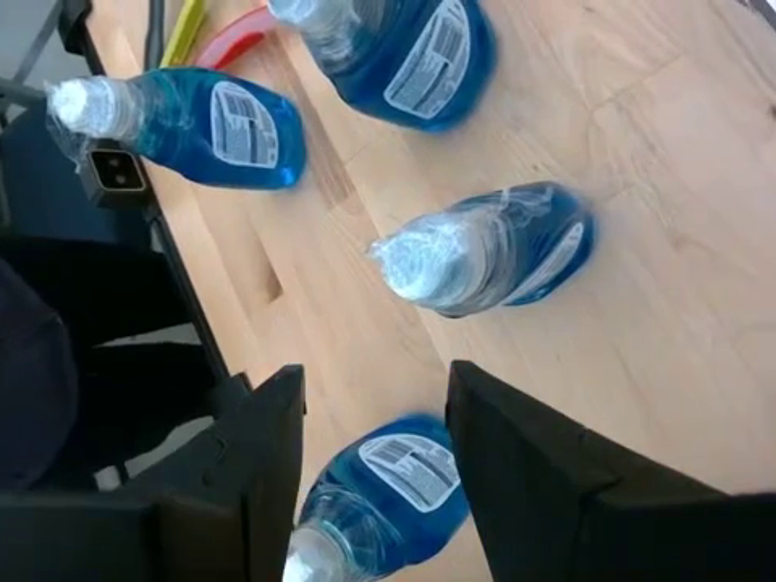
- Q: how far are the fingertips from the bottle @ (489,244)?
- around 7.9 centimeters
